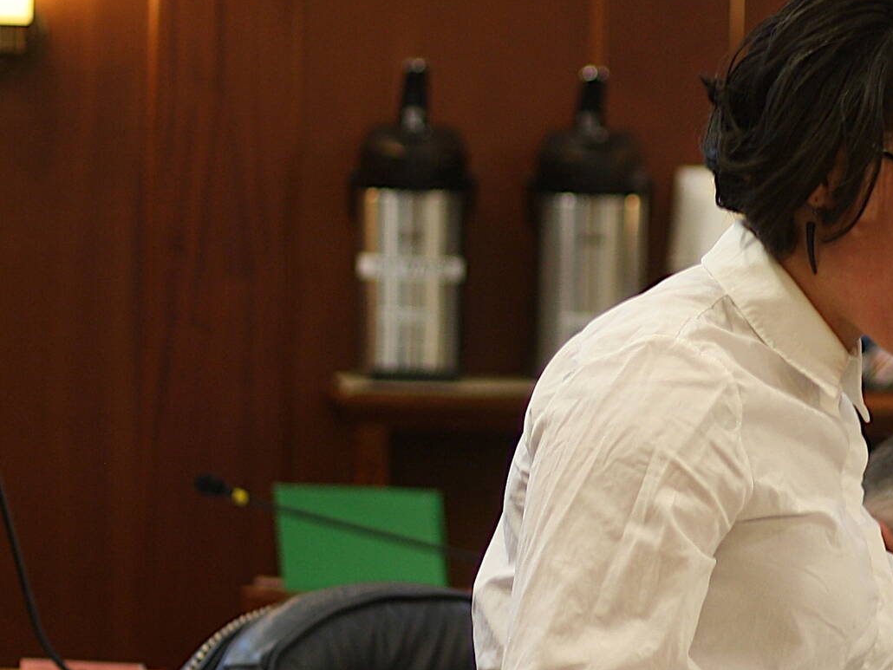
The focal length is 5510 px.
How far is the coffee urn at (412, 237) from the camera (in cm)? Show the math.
Edge pixels: (412, 59), (412, 378)
True span across the view ~ 38.4 cm
Span in the image = 378 - 59 = 319 px
Distance = focal length * true span / span in the image = 5510 * 38.4 / 319 = 663.3 cm
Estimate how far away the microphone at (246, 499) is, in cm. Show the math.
Edge pixels: (193, 480), (468, 560)
True span across the view ~ 29.8 cm
Span in the image = sqrt((468 - 193)**2 + (560 - 480)**2) = 286 px
Distance = focal length * true span / span in the image = 5510 * 29.8 / 286 = 574.1 cm
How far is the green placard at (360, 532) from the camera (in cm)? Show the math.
Edge pixels: (276, 538), (445, 531)
True span across the view ~ 18.1 cm
Span in the image = sqrt((445 - 276)**2 + (538 - 531)**2) = 169 px
Distance = focal length * true span / span in the image = 5510 * 18.1 / 169 = 590.1 cm
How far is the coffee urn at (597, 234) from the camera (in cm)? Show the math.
Edge pixels: (593, 65), (538, 366)
True span across the view ~ 37.0 cm
Span in the image = sqrt((593 - 538)**2 + (366 - 65)**2) = 306 px
Distance = focal length * true span / span in the image = 5510 * 37.0 / 306 = 666.2 cm
